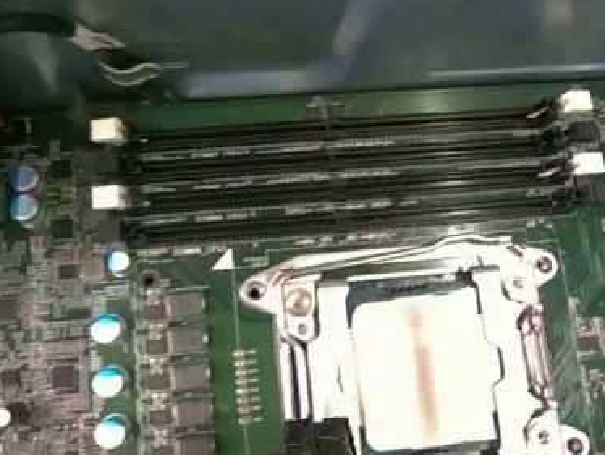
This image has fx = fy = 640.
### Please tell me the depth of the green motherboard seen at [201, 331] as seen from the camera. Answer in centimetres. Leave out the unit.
19.2

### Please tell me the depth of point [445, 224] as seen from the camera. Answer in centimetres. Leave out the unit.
21.0

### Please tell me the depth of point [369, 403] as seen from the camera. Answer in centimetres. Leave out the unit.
19.2

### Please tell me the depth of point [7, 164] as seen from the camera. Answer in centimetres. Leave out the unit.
19.7

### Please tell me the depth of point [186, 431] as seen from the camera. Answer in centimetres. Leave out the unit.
19.0

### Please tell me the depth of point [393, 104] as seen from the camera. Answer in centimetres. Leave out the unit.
21.5

